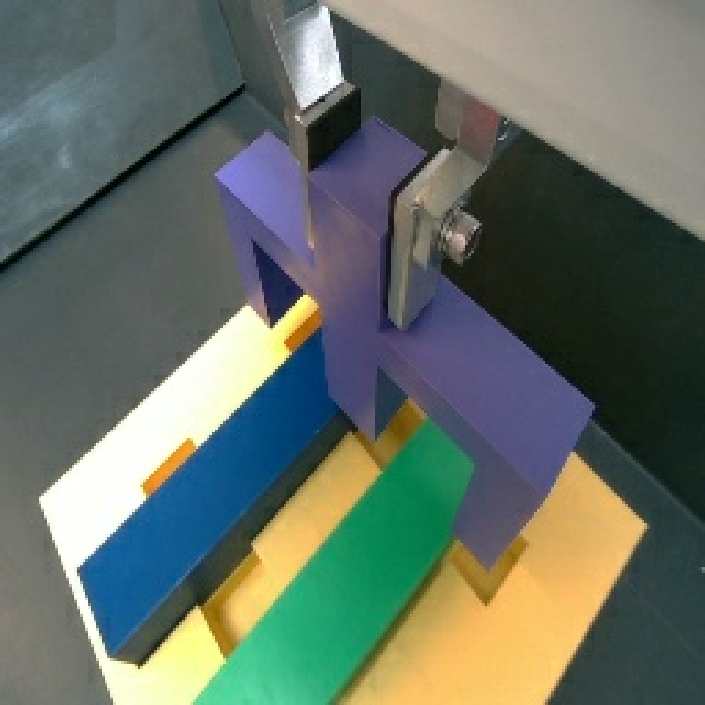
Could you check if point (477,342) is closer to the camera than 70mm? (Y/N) N
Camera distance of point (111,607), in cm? Estimated at 18.8cm.
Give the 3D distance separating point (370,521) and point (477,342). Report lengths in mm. Approximately 85mm.
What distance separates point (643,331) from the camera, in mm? Depth: 246mm.
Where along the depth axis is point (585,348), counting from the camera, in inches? Close to 11.0in.
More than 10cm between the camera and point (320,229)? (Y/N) Y
